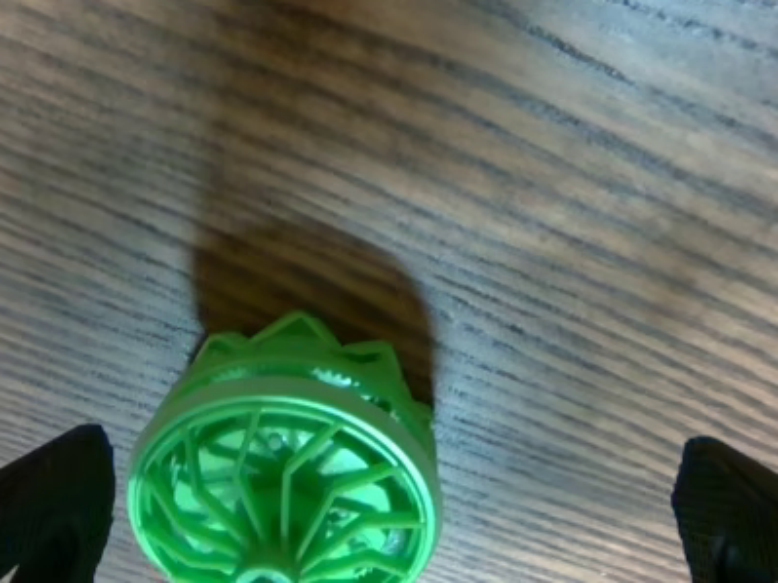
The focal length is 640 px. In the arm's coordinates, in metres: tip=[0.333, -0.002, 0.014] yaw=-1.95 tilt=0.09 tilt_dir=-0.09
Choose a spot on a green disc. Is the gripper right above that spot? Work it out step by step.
Green disc: at (285, 482)
Where the gripper would land: (392, 450)
Error right in the image ≈ -0.016 m
Error up in the image ≈ -0.003 m
Image right, in the arm's axes = (cos(yaw), sin(yaw)) = (cos(-1.95), sin(-1.95)) = (-0.370, -0.929)
Image up, in the arm's axes = (-sin(yaw), cos(yaw)) = (0.929, -0.370)
Move = error right × image right + error up × image up = -0.016 × (-0.370, -0.929) + (-0.003) × (0.929, -0.370) = (0.003, 0.016) m
New position = tip + move = (0.333, -0.002) + (0.003, 0.016) = (0.336, 0.014) m
Length of the move = √(0.003² + 0.016²) = 0.016 m
Lined up (within 0.02 m)? 0.016 < 0.02, so yes
